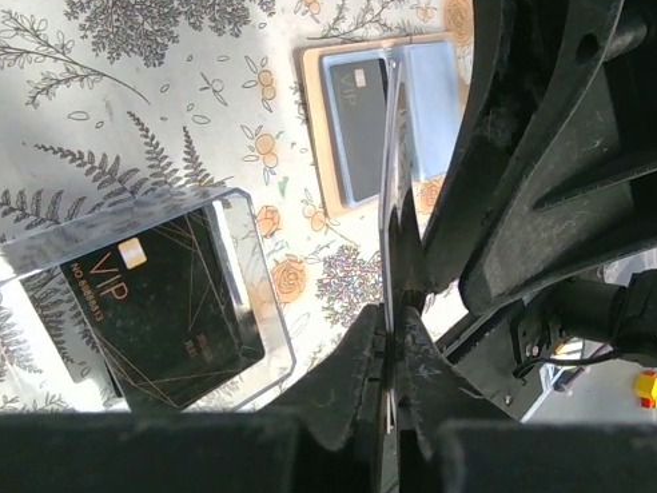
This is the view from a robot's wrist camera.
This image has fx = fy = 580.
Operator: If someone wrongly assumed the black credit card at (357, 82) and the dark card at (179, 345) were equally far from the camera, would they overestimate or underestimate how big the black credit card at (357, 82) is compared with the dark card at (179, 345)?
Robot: Underestimate.
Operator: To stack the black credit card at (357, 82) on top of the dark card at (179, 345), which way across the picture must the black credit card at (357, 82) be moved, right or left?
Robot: Left.
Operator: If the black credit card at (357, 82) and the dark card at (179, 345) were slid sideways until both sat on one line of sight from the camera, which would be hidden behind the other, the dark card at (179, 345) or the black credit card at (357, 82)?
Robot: The black credit card.
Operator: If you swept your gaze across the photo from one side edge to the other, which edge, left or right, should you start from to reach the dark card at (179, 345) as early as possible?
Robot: Left.
